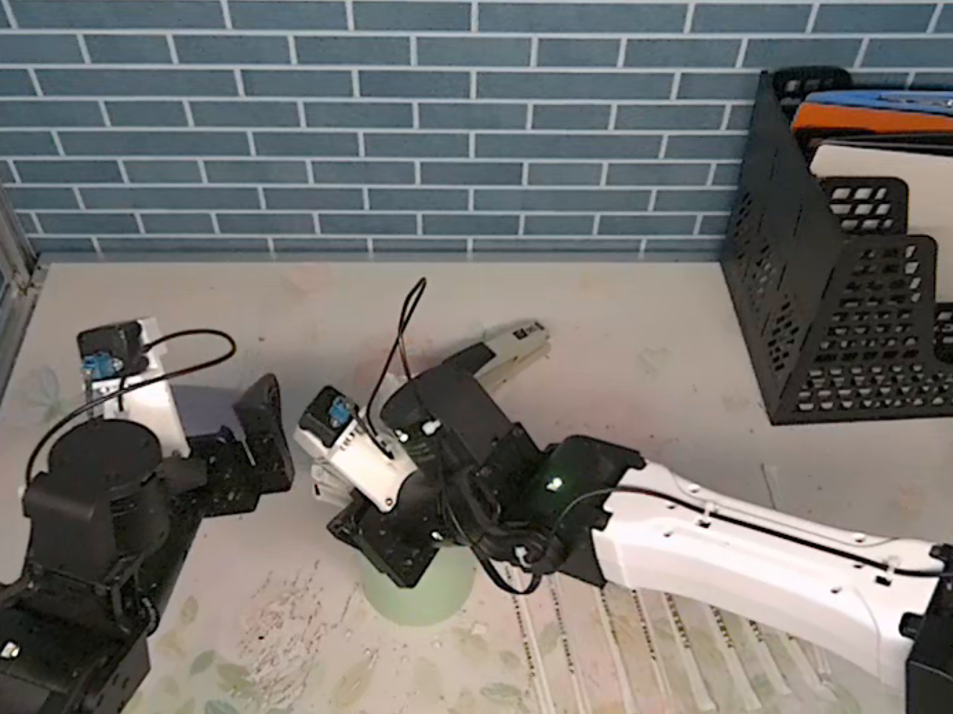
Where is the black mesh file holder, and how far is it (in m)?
(837, 312), 0.941 m
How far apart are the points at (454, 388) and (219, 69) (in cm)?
59.6
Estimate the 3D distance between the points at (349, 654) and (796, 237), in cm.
57.4
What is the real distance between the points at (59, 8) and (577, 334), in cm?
64.2
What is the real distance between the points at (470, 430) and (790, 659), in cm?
47.1
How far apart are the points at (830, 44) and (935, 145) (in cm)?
18.5
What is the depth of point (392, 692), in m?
0.898
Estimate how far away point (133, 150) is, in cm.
115.7
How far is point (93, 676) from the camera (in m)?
0.515
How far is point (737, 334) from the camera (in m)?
1.169
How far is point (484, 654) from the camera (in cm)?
92.1
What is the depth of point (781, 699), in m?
0.893
